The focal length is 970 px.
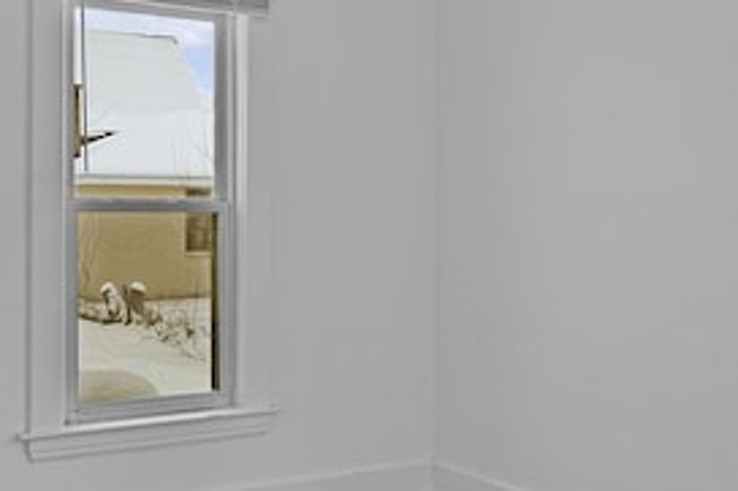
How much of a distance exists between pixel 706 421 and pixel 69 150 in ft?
7.51

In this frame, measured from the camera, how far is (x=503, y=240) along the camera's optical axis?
3.99m

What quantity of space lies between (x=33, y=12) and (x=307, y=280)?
59.5 inches

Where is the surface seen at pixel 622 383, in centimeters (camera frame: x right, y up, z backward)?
(86, -47, -353)

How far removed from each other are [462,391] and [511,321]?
43 centimetres

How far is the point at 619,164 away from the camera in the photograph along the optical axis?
139 inches

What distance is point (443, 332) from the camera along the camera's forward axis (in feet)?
14.1

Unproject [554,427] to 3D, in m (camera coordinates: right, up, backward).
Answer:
(0.68, -0.67, -3.78)

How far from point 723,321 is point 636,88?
83cm

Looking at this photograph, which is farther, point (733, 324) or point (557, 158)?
point (557, 158)

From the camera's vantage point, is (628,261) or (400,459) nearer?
(628,261)

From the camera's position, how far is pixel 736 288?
10.4 feet

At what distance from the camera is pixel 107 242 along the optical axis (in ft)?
11.5

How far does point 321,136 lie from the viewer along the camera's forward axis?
13.0ft

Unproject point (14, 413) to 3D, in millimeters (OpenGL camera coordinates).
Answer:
(-1217, -580, -3222)

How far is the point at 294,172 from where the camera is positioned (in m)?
3.90

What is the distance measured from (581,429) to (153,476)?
5.16ft

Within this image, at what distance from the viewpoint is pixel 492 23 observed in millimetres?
4016

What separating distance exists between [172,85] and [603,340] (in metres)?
1.84

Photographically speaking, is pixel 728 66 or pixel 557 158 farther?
pixel 557 158

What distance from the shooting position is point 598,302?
361 centimetres
